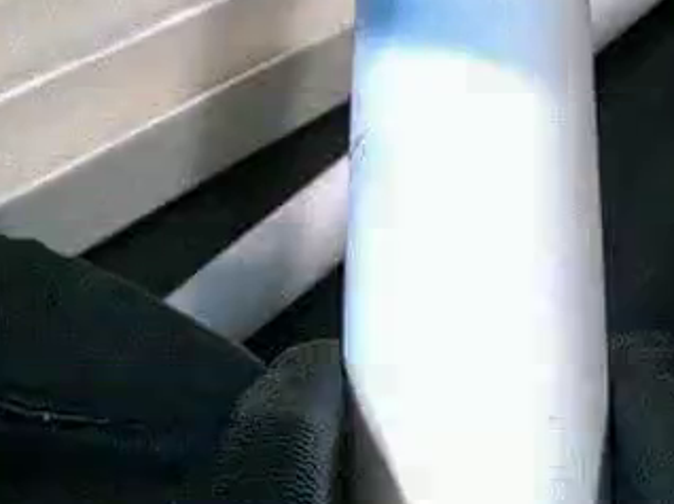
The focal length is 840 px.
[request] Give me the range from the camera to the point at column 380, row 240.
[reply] Roughly 10.8cm from the viewpoint.
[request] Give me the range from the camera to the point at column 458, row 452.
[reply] Roughly 9.4cm from the viewpoint.
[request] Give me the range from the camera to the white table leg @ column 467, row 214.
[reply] Roughly 10.4cm from the viewpoint.
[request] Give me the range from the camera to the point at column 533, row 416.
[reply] Roughly 9.4cm from the viewpoint.
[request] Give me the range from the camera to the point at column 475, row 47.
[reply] Roughly 11.0cm from the viewpoint.
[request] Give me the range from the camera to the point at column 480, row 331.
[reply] Roughly 9.8cm from the viewpoint.
